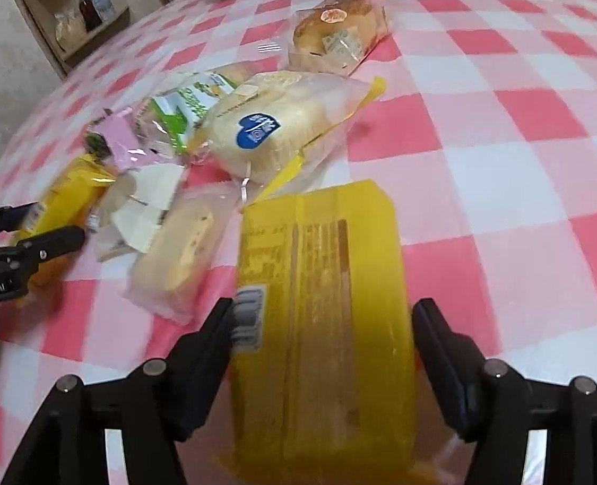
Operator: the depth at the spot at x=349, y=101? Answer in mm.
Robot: 155
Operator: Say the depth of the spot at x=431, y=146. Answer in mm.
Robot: 166
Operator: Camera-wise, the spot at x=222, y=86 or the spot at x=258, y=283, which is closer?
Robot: spot at x=258, y=283
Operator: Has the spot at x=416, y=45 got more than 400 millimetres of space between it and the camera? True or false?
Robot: false
